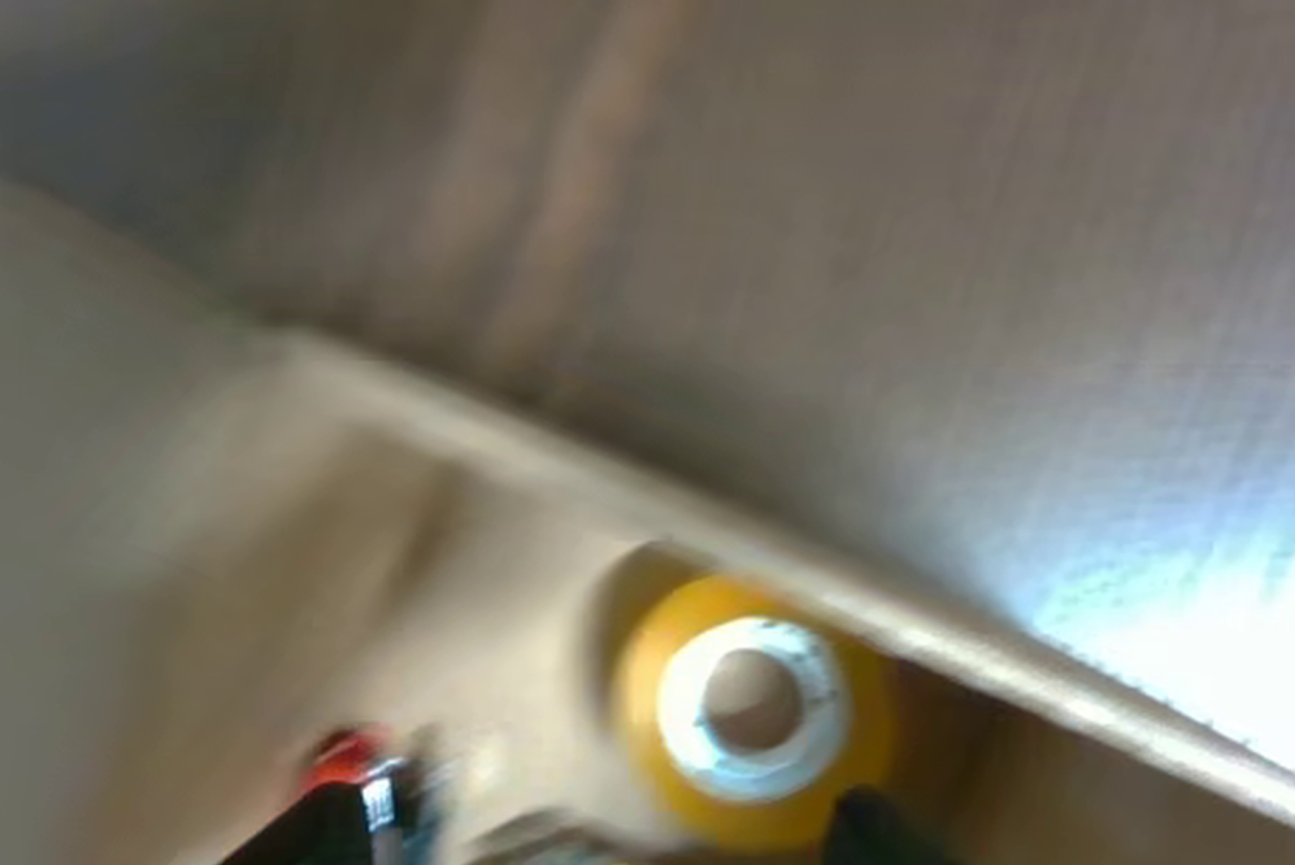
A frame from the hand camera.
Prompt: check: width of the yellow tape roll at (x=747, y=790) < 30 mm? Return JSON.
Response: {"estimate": false}

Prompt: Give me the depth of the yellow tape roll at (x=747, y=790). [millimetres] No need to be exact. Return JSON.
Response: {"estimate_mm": 195}

